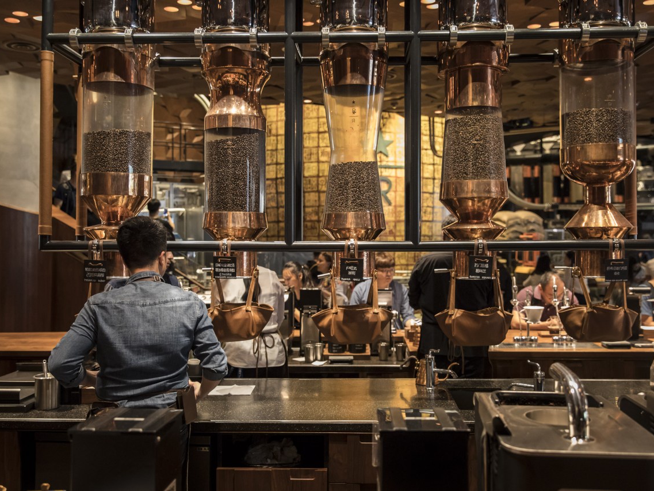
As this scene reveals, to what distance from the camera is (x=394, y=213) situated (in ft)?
30.2

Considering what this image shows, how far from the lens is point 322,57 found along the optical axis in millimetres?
1707

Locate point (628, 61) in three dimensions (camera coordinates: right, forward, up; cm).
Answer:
(84, 170, 51)

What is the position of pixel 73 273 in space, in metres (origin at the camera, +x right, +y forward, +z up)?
(-2.80, 6.94, -0.31)

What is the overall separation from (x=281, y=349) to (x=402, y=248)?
2762 mm

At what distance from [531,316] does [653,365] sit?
6.47 feet

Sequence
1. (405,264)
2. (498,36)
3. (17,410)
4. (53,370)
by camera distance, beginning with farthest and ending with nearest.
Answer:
(405,264)
(17,410)
(53,370)
(498,36)

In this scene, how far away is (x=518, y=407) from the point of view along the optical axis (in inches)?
52.2

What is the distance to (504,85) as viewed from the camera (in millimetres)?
8039

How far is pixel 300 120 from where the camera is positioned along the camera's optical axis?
1.87 meters

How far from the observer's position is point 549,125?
10969 mm

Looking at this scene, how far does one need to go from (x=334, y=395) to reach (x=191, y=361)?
0.69m

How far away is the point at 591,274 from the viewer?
171 centimetres

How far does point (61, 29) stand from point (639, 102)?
7645mm

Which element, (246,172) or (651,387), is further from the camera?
(651,387)

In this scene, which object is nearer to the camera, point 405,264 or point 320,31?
point 320,31

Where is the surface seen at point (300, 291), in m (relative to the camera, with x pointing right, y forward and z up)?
(-0.19, 4.49, -0.33)

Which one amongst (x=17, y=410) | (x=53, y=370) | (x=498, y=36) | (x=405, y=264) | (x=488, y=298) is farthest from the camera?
(x=405, y=264)

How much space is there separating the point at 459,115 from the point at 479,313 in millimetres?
549

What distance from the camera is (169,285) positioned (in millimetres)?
2273

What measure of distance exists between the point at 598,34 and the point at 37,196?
7369 millimetres

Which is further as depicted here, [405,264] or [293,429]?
[405,264]

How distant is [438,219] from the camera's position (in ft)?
32.2
